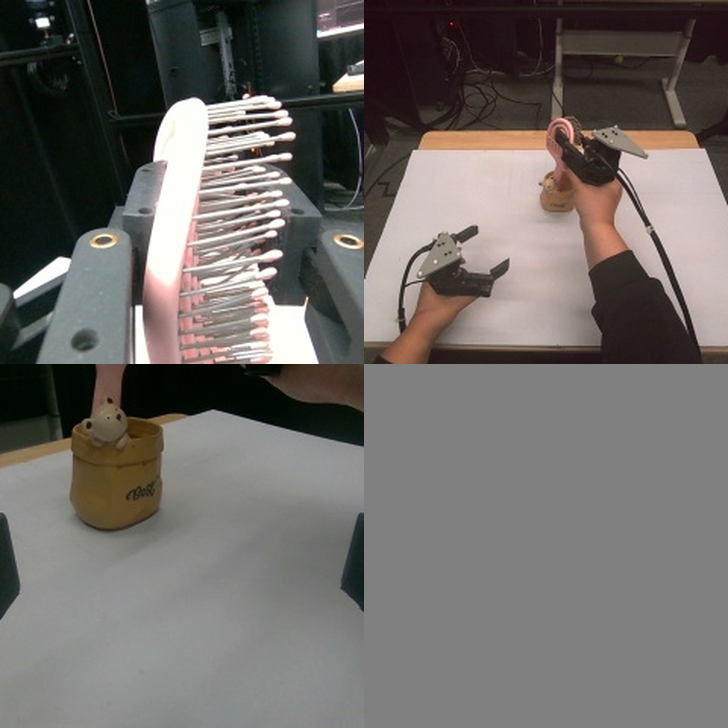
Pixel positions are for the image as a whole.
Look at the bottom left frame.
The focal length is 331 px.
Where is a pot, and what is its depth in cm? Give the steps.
Pixel: (117, 473)
Edge pixels: (114, 530), (118, 407)
Apparent size = sqrt((118 - 114)^2 + (530 - 407)^2) = 123 px
Physical size: about 9.9 cm
Depth = focal length * physical size / apparent size = 331 * 9.9 / 123 = 26.6 cm
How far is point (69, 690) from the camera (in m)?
0.167
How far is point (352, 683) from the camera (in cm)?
17.7
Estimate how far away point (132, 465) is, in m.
0.264
